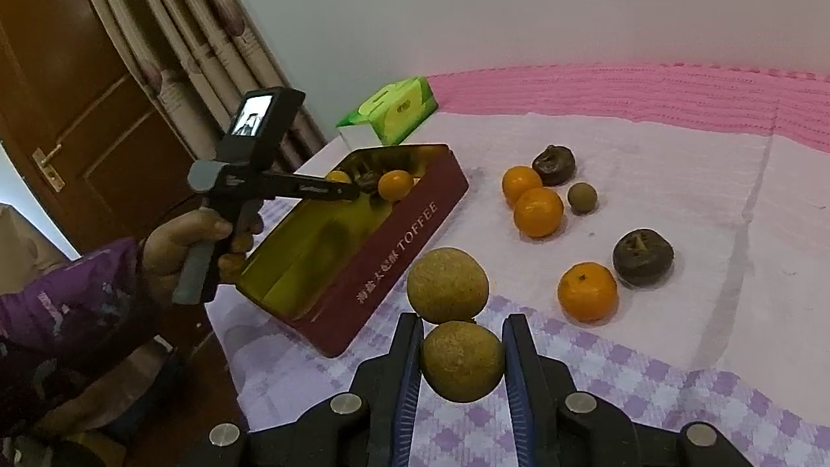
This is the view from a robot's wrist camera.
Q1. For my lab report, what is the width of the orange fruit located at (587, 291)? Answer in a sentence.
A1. The physical width of the orange fruit located at (587, 291) comes out to 38 mm.

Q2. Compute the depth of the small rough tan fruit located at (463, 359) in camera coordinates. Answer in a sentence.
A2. Along the camera's viewing axis, the small rough tan fruit located at (463, 359) is 104 mm out.

